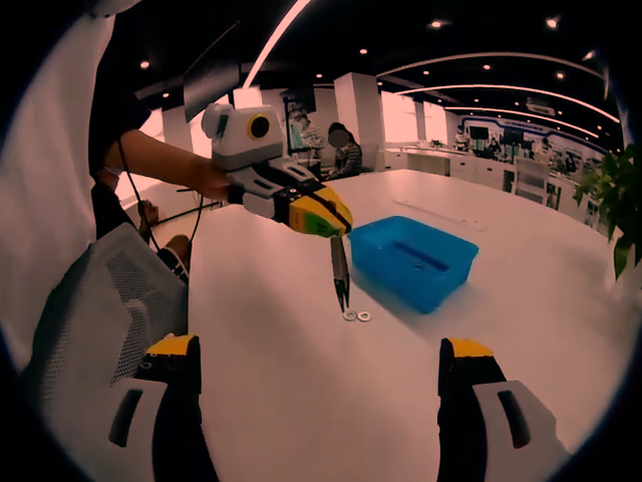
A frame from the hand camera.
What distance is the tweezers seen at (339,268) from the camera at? roughly 18.2 cm
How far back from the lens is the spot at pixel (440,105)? roughly 478.1 cm
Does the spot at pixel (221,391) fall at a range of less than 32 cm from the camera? yes
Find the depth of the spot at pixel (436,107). roughly 482.9 cm
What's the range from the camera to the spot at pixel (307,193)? roughly 19.2 cm
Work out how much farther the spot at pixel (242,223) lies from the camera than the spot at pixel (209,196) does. roughly 33.5 cm
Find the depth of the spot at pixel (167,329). roughly 23.0 cm
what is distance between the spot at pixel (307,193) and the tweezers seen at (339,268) roughly 7.5 cm
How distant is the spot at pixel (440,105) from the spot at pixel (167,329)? roughly 749.6 cm
